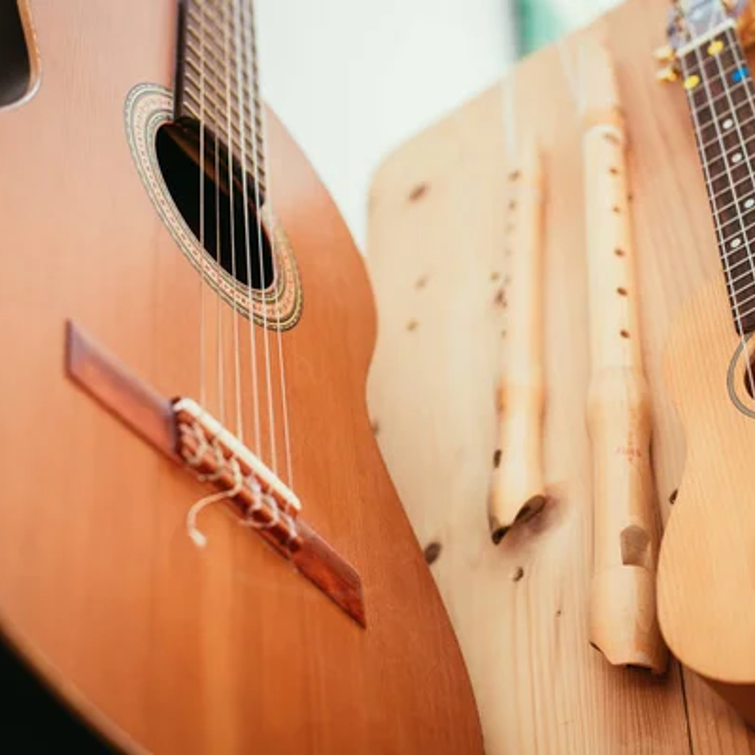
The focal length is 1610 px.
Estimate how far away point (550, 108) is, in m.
1.42
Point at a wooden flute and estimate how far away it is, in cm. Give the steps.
Location: (616, 391)
Endpoints: (599, 46), (633, 663)
Size in the image = sqrt((633 - 599)^2 + (663 - 46)^2) = 618 px
True size: about 42.1 cm
Distance = focal length * true size / size in the image = 1610 * 42.1 / 618 = 109.7 cm
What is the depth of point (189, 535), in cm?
84.2
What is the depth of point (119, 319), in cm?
87.9
